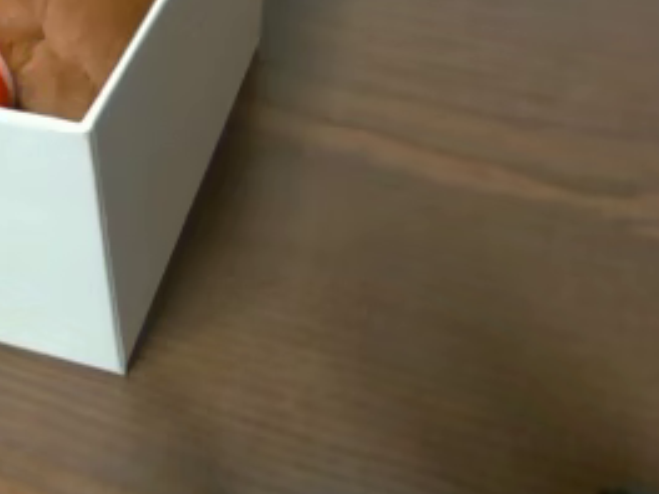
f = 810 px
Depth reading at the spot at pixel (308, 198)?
Depth: 0.310 m.

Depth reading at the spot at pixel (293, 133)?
Depth: 0.332 m.

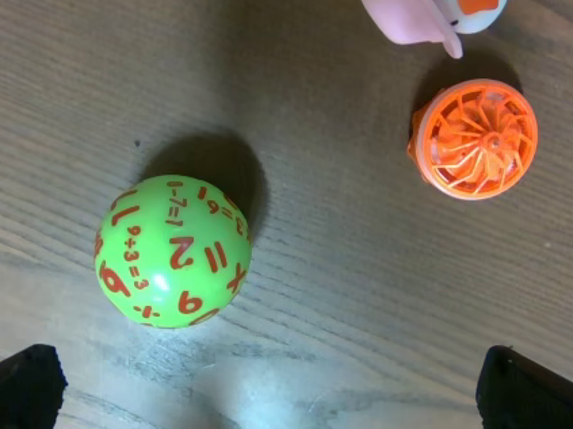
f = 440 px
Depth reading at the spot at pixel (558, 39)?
Depth: 0.208 m.

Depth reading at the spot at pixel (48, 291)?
Depth: 0.229 m.

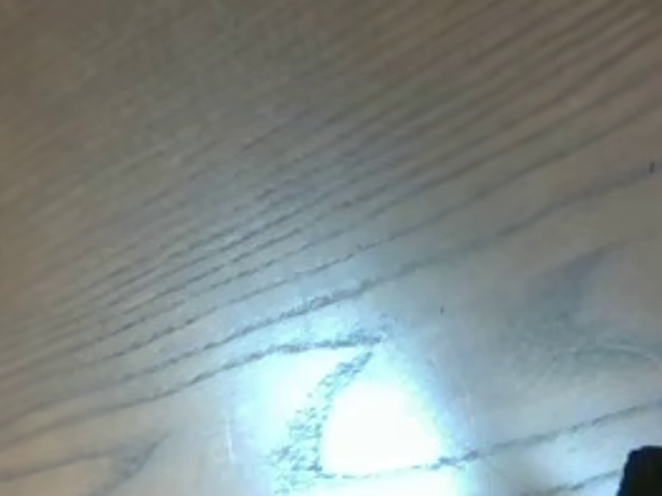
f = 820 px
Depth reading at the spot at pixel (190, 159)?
Depth: 0.258 m.

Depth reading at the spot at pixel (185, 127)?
Depth: 0.255 m.

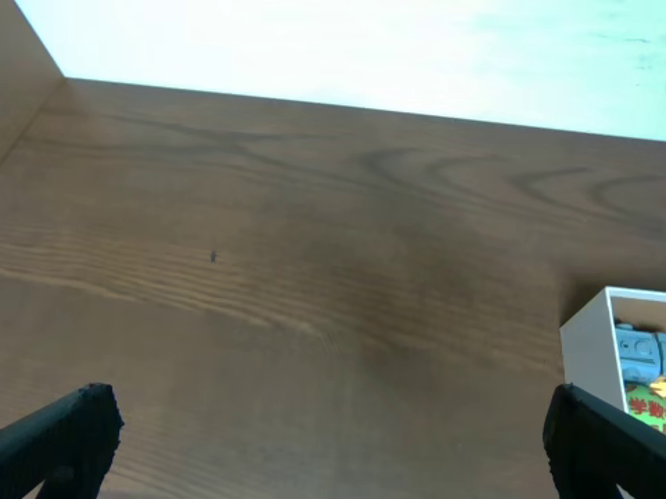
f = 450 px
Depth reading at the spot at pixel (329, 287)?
Depth: 0.516 m.

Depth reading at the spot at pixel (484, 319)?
Depth: 0.491 m.

